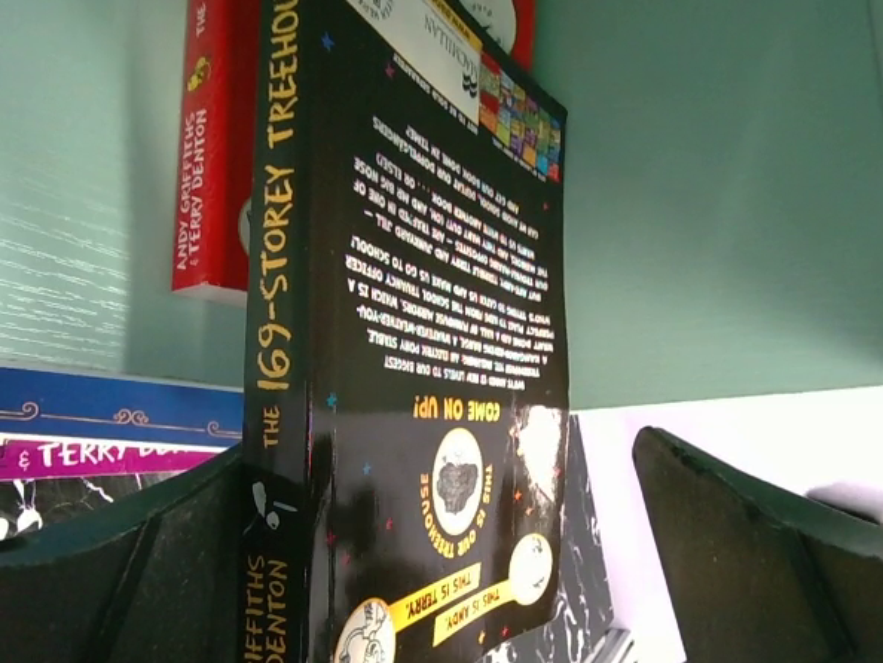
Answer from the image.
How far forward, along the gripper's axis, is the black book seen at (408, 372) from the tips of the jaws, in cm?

0.8 cm

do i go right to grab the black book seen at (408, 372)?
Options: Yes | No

No

